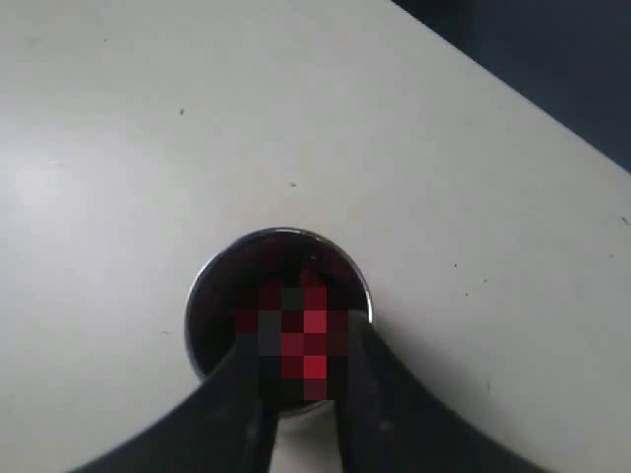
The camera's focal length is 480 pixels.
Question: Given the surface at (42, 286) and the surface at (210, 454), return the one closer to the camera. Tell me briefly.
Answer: Pretty sure it's the surface at (210, 454).

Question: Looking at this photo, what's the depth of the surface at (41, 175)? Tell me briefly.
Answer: 28.3 cm.

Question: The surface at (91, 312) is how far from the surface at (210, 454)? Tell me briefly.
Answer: I'd say 21.5 cm.

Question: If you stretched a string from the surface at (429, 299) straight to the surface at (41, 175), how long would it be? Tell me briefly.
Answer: My estimate is 22.7 cm.

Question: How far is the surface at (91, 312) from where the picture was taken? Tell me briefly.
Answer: Maybe 25.0 cm.

